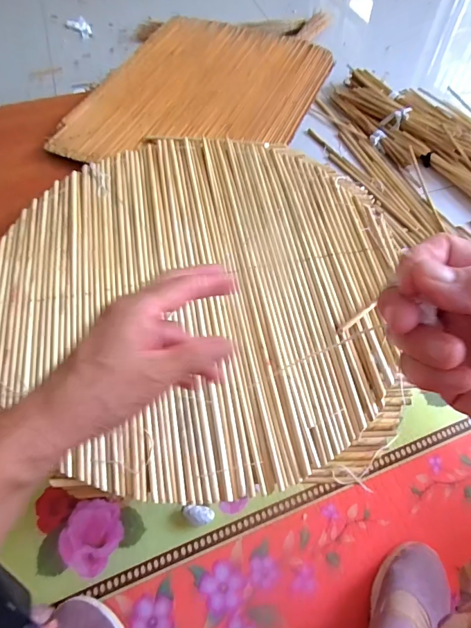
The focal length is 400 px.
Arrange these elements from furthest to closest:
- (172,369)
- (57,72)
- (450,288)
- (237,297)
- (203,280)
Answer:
(57,72), (237,297), (203,280), (172,369), (450,288)

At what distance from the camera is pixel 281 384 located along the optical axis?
1.596 feet

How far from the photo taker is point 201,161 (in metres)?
0.66

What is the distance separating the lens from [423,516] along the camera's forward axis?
2.047 ft

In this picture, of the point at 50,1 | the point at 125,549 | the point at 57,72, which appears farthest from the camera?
the point at 50,1

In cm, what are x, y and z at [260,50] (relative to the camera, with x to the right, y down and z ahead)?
(5.4, -57.4, 86.7)

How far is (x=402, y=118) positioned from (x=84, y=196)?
0.86 m

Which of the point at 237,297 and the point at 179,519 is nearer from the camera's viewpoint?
the point at 237,297

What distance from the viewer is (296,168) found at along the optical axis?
2.122 ft

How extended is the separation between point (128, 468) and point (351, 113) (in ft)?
3.54

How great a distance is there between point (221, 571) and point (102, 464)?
0.938 feet

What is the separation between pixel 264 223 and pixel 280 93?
14.13 inches

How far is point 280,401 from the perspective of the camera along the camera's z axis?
47.8 centimetres

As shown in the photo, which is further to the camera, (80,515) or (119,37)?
(119,37)

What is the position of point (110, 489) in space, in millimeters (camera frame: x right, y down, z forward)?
(-137, 193, 438)

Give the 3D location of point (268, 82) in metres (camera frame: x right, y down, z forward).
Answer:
(0.067, -0.469, 0.809)

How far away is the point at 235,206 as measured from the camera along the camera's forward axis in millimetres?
615

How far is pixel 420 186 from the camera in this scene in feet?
3.17

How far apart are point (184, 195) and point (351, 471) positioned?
0.46 meters

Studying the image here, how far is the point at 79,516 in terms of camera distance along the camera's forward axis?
0.63 meters

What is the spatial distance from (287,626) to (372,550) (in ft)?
0.54

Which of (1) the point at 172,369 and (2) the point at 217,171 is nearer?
(1) the point at 172,369

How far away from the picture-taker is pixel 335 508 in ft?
2.06
